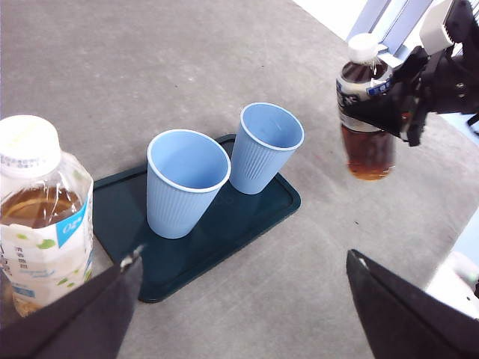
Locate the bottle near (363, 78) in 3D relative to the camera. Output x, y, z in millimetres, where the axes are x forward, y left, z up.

(411, -142, 122)

